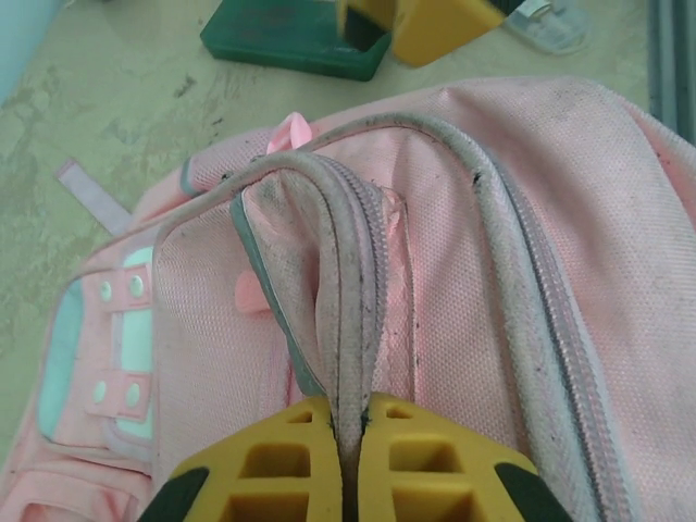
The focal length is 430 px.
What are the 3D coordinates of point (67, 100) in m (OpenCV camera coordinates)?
(-0.329, -0.188, 0.500)

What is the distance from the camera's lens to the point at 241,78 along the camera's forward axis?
439 millimetres

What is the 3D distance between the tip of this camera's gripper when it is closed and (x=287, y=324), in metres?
0.032

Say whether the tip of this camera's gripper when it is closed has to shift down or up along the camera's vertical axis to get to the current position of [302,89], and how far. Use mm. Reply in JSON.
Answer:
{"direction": "up", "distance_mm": 198}

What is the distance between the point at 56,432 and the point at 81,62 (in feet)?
1.517

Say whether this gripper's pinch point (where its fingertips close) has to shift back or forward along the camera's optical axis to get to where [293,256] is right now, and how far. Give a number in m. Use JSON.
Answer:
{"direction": "forward", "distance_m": 0.023}

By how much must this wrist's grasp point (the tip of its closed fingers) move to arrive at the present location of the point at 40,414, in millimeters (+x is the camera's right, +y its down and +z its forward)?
(-197, 67, 178)

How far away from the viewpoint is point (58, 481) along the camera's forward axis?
0.814 ft

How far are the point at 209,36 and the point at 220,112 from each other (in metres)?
0.087

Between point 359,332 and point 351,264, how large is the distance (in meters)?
0.014

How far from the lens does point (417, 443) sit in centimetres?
7.2

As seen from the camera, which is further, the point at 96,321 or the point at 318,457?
the point at 96,321

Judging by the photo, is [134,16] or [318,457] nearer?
[318,457]

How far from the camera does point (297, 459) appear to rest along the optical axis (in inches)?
2.86

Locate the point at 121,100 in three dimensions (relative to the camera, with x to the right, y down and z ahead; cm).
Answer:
(-25.2, -17.8, 47.5)

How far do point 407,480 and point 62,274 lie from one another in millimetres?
436

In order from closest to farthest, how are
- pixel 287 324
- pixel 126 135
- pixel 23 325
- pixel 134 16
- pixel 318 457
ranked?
pixel 318 457, pixel 287 324, pixel 23 325, pixel 126 135, pixel 134 16

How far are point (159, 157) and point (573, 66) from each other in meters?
0.389

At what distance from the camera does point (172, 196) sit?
11.96 inches

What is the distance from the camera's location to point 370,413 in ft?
0.263

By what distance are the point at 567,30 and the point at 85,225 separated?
477mm

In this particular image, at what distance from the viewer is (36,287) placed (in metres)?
0.400

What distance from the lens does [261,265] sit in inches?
4.80

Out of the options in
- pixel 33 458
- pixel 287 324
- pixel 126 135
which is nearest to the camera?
pixel 287 324

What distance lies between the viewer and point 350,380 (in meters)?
0.080

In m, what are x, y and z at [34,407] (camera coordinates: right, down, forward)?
(-0.205, 0.099, 0.278)

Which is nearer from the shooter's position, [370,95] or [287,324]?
[287,324]
